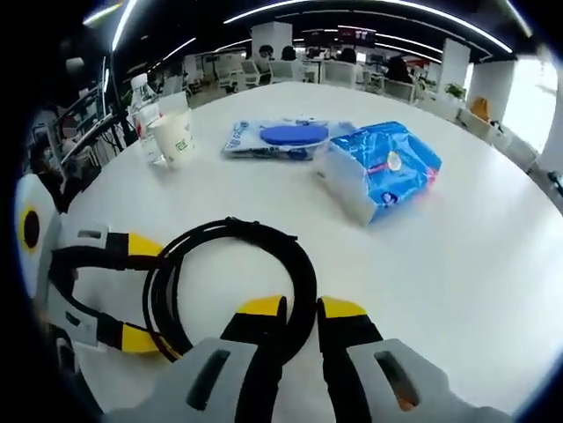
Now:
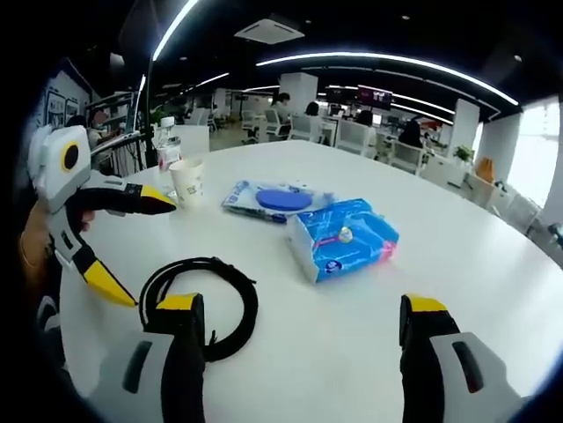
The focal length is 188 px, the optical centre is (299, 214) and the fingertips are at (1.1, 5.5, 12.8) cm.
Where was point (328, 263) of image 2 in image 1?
[383, 197]
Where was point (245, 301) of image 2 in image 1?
[291, 269]
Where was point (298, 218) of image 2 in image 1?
[334, 144]
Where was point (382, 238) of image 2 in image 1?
[426, 164]
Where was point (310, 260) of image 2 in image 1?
[364, 194]
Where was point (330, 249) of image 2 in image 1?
[381, 179]
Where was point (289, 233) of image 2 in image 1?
[319, 167]
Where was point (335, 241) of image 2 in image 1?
[384, 168]
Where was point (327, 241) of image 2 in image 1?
[376, 169]
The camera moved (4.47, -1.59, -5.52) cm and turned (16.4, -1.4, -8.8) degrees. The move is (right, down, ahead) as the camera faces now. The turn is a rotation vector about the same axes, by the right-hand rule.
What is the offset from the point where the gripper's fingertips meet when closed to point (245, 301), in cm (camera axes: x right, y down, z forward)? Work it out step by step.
In image 1: (291, 269)
Lens distortion: too large to triangulate
Depth ≈ 17.7 cm
Right of the camera ≈ -5.6 cm
Down from the camera ≈ 9.2 cm
Offset = (right, down, depth) - fingertips = (-5.6, 9.2, 17.7) - (1.1, 5.5, 12.8) = (-6.7, 3.7, 4.9) cm
Between the fingers? no
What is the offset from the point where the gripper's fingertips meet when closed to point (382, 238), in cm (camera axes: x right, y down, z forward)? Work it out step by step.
In image 1: (426, 164)
Lens distortion: too large to triangulate
Depth ≈ 23.9 cm
Right of the camera ≈ 11.5 cm
Down from the camera ≈ 3.2 cm
Offset = (right, down, depth) - fingertips = (11.5, 3.2, 23.9) - (1.1, 5.5, 12.8) = (10.4, -2.3, 11.1) cm
Between the fingers? no
